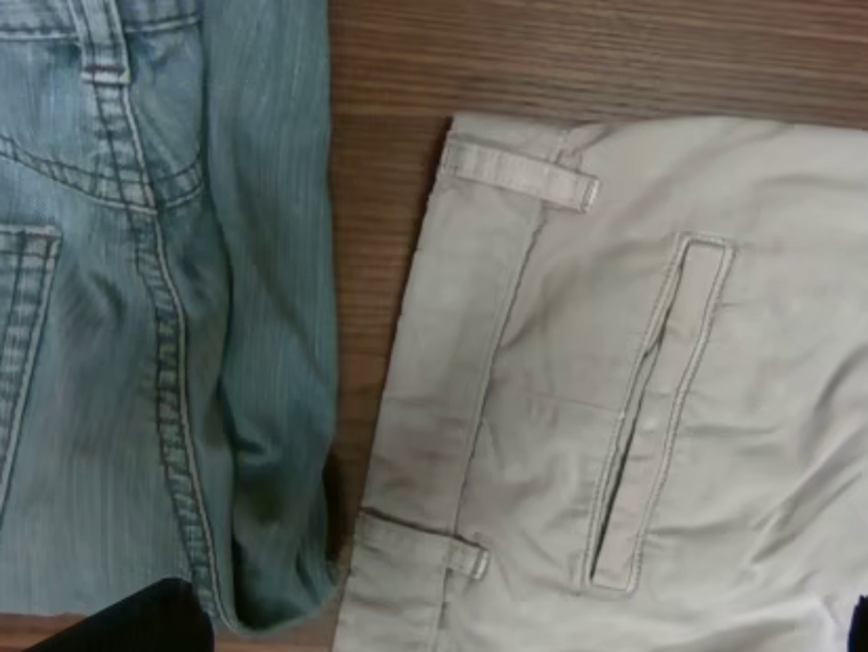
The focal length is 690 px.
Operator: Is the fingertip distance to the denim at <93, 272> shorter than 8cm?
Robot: No
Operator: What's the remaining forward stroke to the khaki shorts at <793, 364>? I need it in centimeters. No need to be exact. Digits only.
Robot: 18
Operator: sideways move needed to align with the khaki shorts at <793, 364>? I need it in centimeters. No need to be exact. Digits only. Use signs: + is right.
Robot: 11
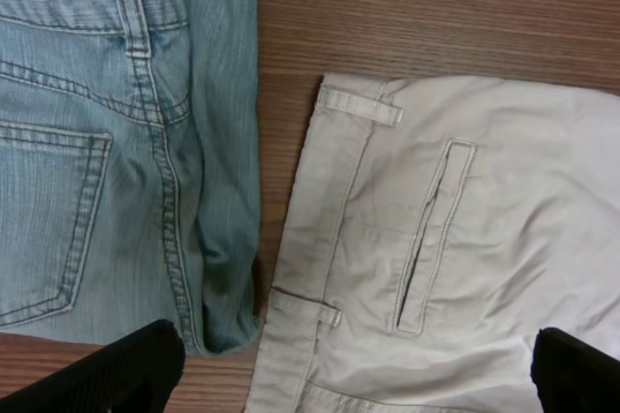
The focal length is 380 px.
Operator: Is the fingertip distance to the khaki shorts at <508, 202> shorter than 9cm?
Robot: No
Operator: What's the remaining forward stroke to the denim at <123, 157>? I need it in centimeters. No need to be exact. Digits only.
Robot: 14
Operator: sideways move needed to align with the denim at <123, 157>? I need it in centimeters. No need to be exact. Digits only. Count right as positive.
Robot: -14
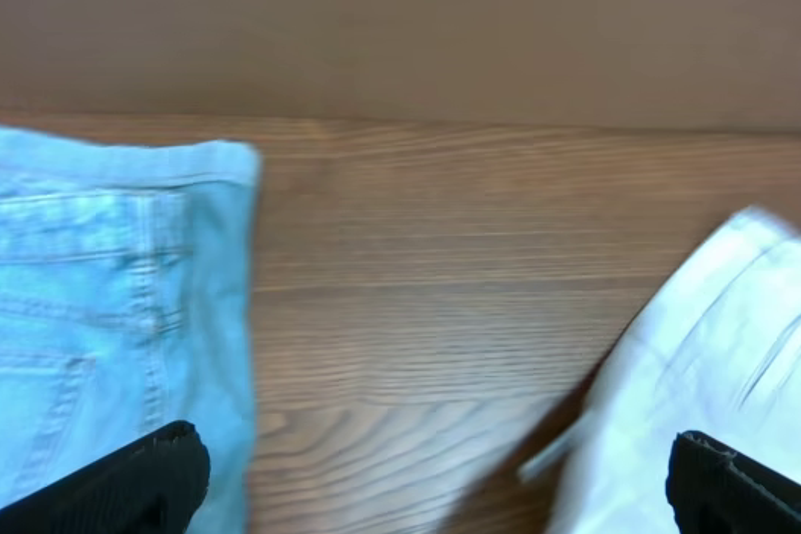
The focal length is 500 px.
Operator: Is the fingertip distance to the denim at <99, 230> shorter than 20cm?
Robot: No
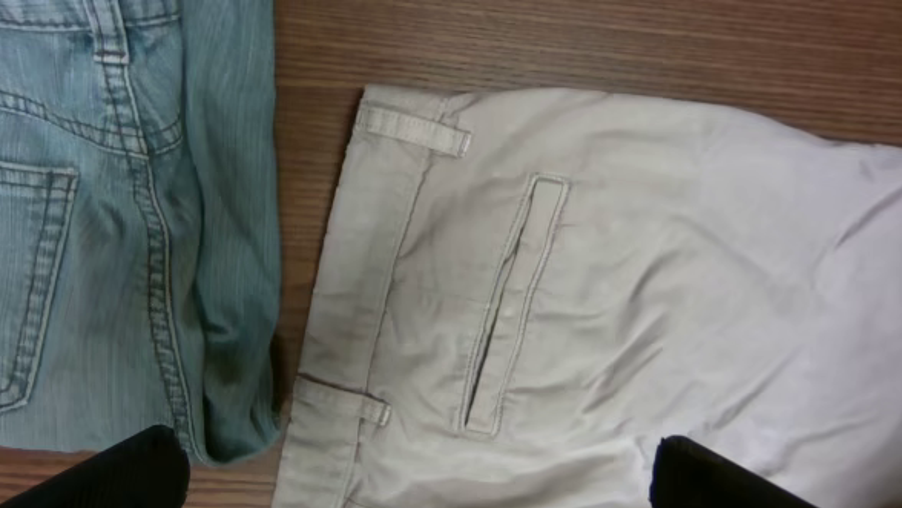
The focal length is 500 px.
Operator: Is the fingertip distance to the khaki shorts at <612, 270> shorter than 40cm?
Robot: Yes
